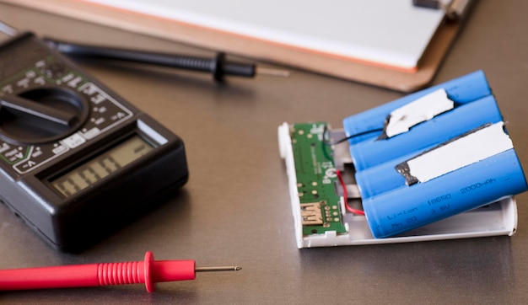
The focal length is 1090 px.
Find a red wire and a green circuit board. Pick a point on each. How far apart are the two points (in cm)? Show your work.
Red wire: pixel (347, 195), depth ≈ 44.4 cm
Green circuit board: pixel (315, 179), depth ≈ 44.9 cm
Gap across the image ≈ 1.4 cm
Depth gap = 44.9 − 44.4 = 0.5 cm
Total distance = √(gap across the image² + depth gap²) = √(1.4² + 0.5²) = 1.5 cm
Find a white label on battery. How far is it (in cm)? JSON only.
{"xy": [460, 152], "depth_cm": 42.0}
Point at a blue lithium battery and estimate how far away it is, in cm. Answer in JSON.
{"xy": [426, 131], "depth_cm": 43.9}
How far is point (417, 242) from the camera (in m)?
0.43
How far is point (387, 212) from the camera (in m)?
0.42
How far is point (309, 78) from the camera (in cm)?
51.5
